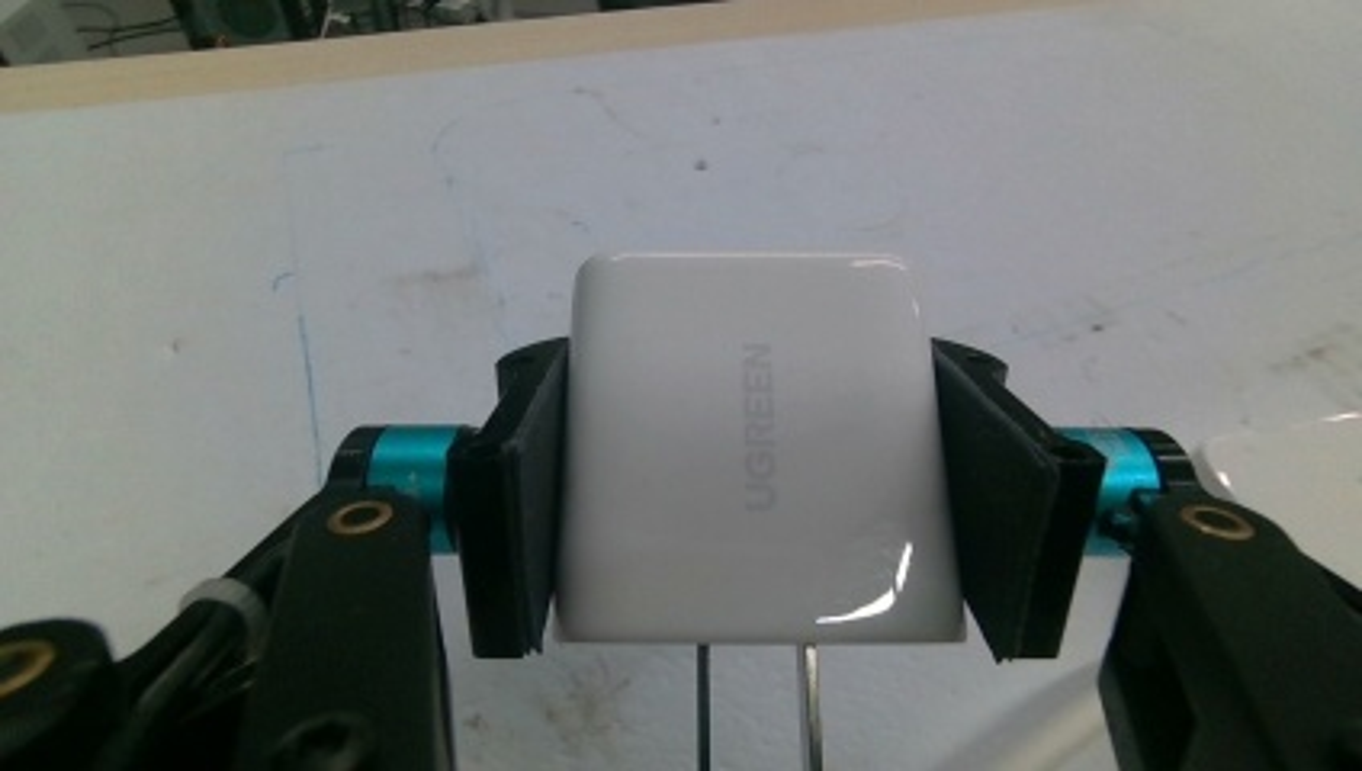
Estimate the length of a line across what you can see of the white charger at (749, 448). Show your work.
Real size ≈ 4.9 cm
Edge pixels: (566, 448), (939, 448)
Apparent size = 939 - 566 = 373 px
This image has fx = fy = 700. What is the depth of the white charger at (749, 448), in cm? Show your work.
Depth = focal length × real size / apparent size = 700 × 4.9 / 373 = 9.2 cm
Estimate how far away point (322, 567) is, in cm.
6.3
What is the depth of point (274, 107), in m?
0.268
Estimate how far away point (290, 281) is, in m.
0.211
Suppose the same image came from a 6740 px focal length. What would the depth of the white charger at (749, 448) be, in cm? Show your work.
Depth = focal length × real size / apparent size = 6740 × 4.9 / 373 = 88.5 cm
